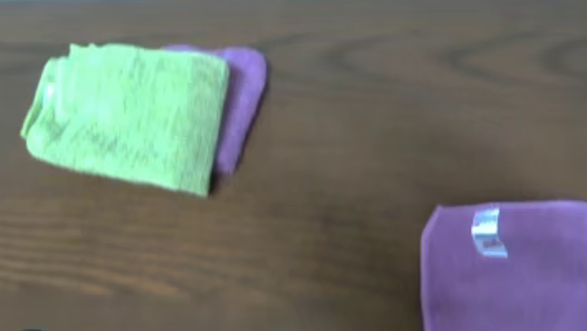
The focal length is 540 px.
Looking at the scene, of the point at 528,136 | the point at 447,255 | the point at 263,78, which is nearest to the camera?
the point at 447,255

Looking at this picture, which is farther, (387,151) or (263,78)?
(263,78)

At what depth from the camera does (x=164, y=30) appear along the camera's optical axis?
571mm

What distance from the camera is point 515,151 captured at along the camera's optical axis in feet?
1.452

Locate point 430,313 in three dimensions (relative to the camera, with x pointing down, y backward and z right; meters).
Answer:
(0.102, -0.369, 0.095)

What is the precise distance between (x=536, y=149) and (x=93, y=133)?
0.359 meters

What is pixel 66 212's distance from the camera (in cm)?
44.8

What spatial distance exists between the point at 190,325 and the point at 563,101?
0.363 m

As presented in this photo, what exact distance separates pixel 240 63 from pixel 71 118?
15.3 centimetres

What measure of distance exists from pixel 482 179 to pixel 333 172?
0.120 m

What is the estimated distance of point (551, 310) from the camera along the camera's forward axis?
14.23 inches

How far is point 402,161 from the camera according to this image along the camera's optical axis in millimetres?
447

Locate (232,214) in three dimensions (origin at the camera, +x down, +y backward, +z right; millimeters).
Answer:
(39, -433, -49)

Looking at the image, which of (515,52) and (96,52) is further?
(515,52)

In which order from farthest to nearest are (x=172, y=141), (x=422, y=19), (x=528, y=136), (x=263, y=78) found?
(x=422, y=19) → (x=263, y=78) → (x=528, y=136) → (x=172, y=141)

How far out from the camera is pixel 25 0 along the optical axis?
0.625 meters

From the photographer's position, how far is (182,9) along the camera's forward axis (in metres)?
0.590

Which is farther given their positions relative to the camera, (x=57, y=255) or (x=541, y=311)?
(x=57, y=255)

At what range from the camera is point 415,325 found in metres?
0.369

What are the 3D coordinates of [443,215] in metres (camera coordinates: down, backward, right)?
(0.039, -0.411, 0.115)

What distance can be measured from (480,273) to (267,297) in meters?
0.154

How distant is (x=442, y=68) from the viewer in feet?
1.649

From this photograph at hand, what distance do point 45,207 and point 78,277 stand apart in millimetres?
78
